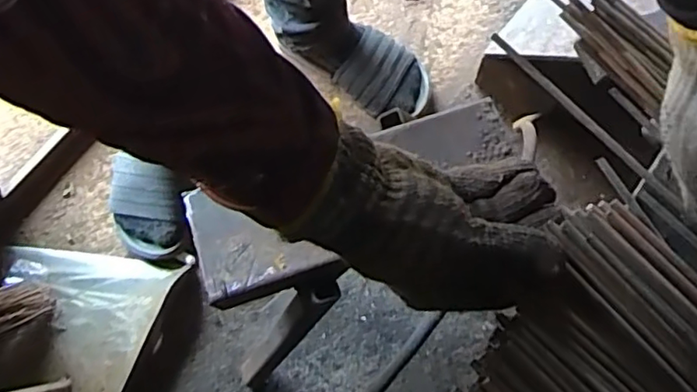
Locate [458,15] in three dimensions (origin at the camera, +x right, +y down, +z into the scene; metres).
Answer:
(0.163, -0.267, 0.894)

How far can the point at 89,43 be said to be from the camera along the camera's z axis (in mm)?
238

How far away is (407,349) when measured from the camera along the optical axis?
20.16 inches

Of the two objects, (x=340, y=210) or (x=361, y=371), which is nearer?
(x=340, y=210)

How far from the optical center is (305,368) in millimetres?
762

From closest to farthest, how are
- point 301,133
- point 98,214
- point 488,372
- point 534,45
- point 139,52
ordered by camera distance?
point 139,52, point 301,133, point 488,372, point 534,45, point 98,214

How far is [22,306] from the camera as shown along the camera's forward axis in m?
0.729

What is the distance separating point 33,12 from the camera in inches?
8.83

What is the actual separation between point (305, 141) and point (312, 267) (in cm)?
21.1

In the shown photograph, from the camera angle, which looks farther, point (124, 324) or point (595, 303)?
point (124, 324)

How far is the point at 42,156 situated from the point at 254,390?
0.419 meters

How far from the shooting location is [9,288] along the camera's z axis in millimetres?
737

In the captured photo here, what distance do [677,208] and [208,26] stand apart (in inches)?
12.07

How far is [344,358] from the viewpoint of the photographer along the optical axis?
0.767 metres

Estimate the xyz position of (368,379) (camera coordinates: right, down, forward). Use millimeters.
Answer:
(24, 223, 760)

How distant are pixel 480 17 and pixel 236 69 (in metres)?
0.691

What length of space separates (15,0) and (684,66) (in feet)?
0.956

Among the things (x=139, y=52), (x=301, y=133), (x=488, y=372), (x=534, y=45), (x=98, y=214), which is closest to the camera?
(x=139, y=52)

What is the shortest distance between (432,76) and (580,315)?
55.6cm

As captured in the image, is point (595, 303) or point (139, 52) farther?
point (595, 303)

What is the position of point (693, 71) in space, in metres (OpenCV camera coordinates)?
(0.164, -0.059, 0.288)

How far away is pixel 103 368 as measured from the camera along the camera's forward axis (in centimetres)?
75.6

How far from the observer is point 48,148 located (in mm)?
820
